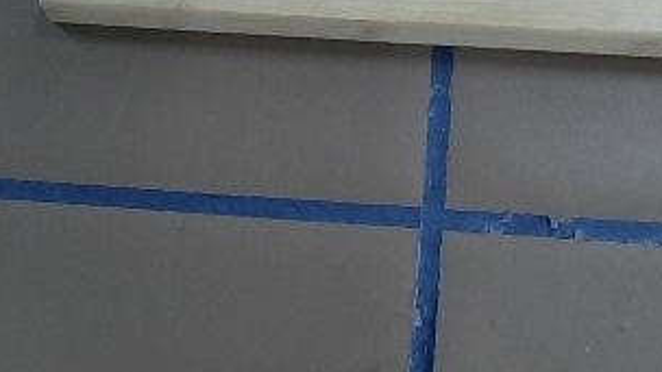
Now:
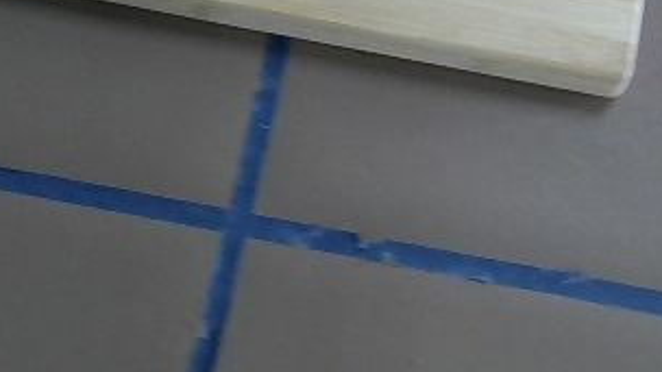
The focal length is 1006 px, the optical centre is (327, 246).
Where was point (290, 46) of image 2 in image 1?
[454, 55]
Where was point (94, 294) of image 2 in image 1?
[312, 299]
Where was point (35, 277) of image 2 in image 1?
[256, 289]
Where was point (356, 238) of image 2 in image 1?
[547, 219]
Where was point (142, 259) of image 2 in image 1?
[351, 262]
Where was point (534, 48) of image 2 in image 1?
out of view
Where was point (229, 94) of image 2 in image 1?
[406, 104]
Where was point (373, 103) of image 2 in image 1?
[541, 95]
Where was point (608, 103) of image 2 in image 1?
out of view
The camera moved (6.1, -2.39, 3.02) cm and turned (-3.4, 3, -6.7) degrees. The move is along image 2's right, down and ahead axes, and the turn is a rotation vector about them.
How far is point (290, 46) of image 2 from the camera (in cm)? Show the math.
Match in image 1: (454, 55)
Lens distortion: small
Without the rotation = (454, 55) rotated by (3.4, -3, 6.7) degrees = (427, 7)
Disparity in x = 427 − 290 = 137 px
Pixels from centre = 427 − 327 = 100 px
Depth = (focal length × move right − pixels from centre × move ahead) ÷ disparity = (1006 × 6.1 − 100 × 3.02) ÷ 137 = (6136.6 − 302) ÷ 137 = 5834.6 ÷ 137 = 42.6 cm
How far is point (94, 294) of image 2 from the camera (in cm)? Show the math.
Match in image 1: (312, 299)
Lens distortion: small
Without the rotation = (312, 299) rotated by (3.4, -3, 6.7) degrees = (257, 234)
Disparity in x = 257 − 94 = 163 px
Pixels from centre = 257 − 327 = -70 px
Depth = (focal length × move right − pixels from centre × move ahead) ÷ disparity = (1006 × 6.1 − (-70) × 3.02) ÷ 163 = (6136.6 − (-211.4)) ÷ 163 = 6348 ÷ 163 = 38.9 cm
